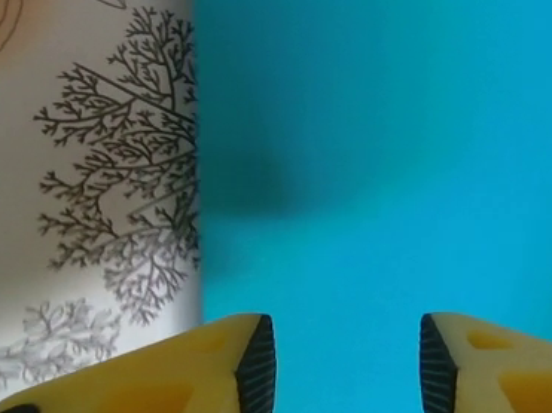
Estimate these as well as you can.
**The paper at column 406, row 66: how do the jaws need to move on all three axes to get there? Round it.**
Right by 1 centimeter, up by 3 centimeters, forward by 4 centimeters.

